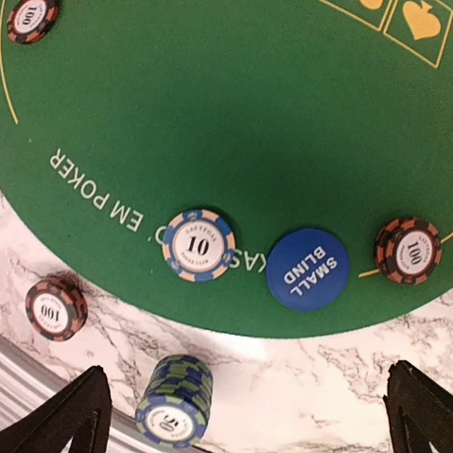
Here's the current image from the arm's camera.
Approaching the blue button seen at x=307, y=263 to sweep it apart from the red-and-black striped round poker chip seen at x=32, y=18: come at it from the left or right, in camera terms?
=> left
Mirror the photo across its vertical centre line. From the red-and-black striped round poker chip seen at x=32, y=18, which way is the green felt now, right or left?
=> left
